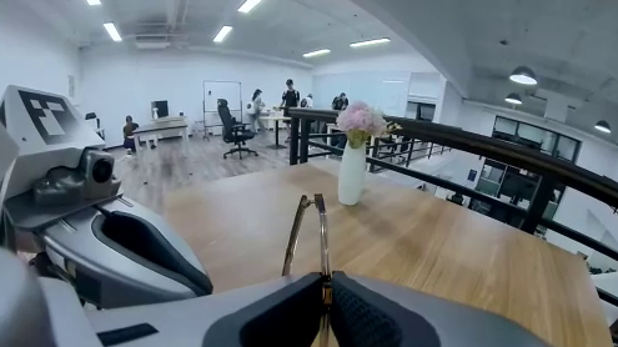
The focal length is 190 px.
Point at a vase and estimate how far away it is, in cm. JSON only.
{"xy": [353, 161], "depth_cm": 51.7}
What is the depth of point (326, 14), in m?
3.425
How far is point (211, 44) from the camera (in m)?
4.258
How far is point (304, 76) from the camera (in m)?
5.484
